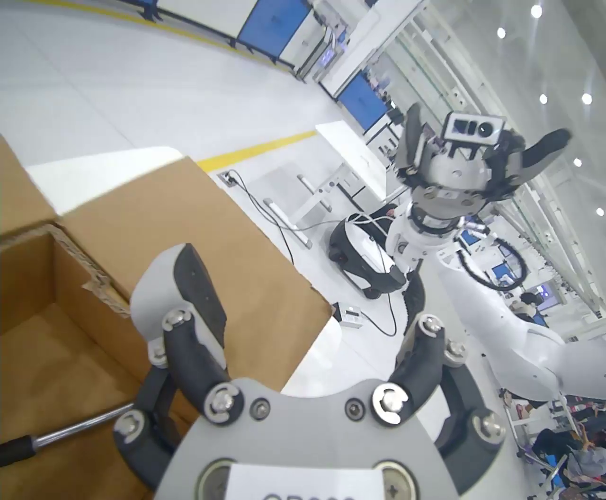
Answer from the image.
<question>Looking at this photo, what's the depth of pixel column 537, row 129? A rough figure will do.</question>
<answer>Roughly 619 centimetres.</answer>
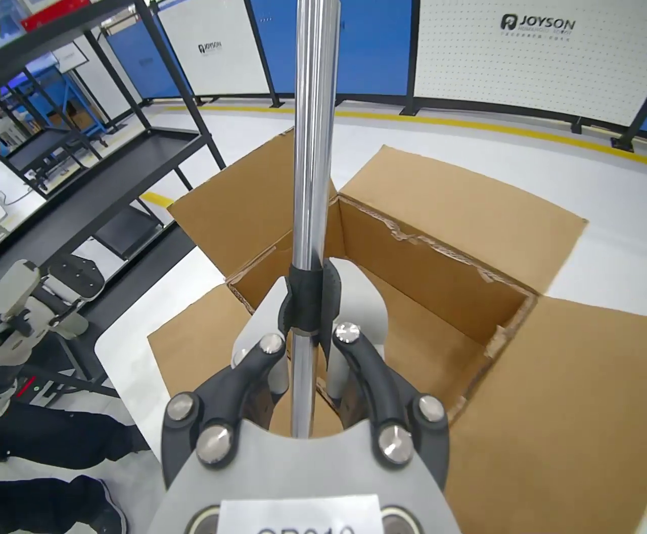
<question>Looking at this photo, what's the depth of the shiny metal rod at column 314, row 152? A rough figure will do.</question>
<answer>Roughly 10 centimetres.</answer>
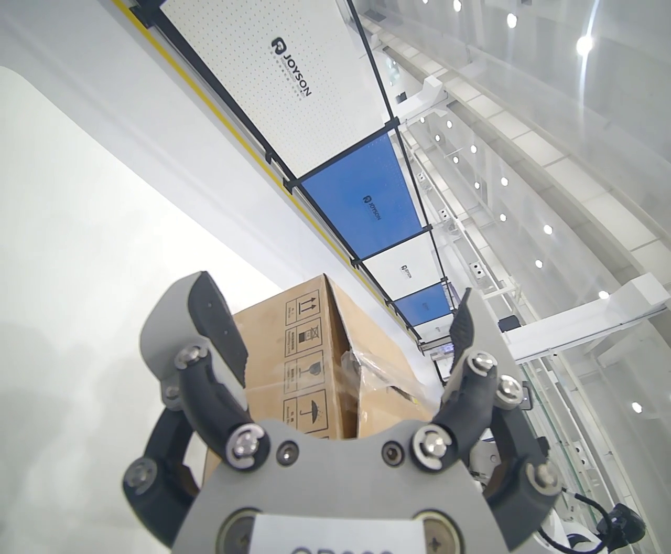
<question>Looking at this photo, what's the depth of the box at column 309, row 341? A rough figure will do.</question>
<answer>Roughly 27 centimetres.</answer>
